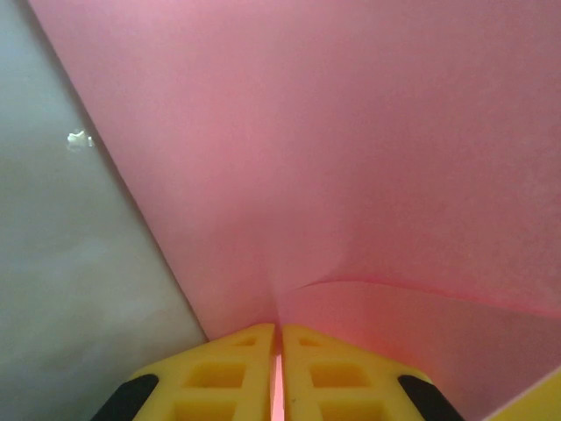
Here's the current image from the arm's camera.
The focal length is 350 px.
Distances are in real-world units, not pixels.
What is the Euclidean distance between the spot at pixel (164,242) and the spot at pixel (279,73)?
About 4.1 cm.
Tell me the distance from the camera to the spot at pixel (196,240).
I'd estimate 7.3 cm.
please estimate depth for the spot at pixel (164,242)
It's about 6.9 cm away.
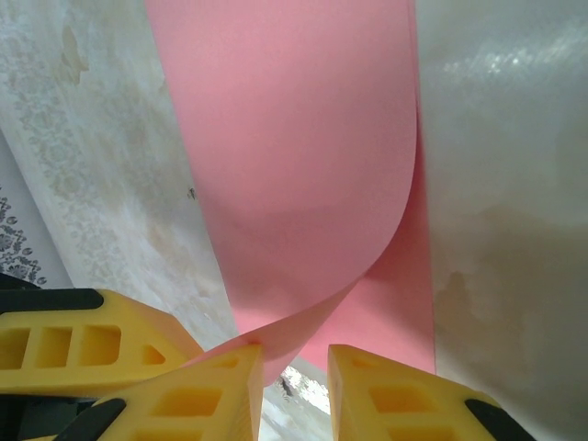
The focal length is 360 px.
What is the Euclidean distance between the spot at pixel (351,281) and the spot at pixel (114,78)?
About 15.2 cm.
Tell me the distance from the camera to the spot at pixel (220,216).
I'd estimate 14.9 cm.
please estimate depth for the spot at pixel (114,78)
It's about 17.4 cm away.
